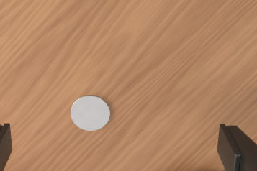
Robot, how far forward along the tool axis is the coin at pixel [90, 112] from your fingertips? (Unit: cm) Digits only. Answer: 6.6
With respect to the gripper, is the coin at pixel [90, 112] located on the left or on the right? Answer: left
